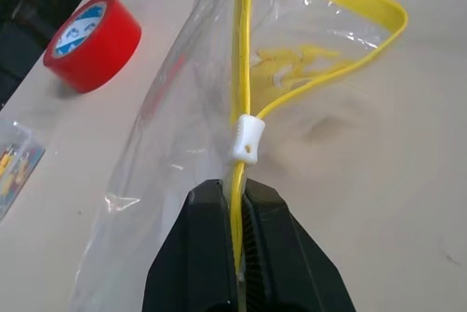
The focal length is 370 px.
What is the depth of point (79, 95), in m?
0.413
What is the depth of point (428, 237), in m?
0.139
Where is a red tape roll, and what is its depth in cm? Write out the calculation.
Pixel: (94, 44)
Edge pixels: (61, 77), (127, 11)
Span in the image = √((127 − 61)² + (77 − 11)²) = 93 px
Physical span ≈ 10.0 cm
Distance = focal length × physical span / span in the image = 370 × 10.0 / 93 = 39.8 cm
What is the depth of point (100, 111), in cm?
36.5
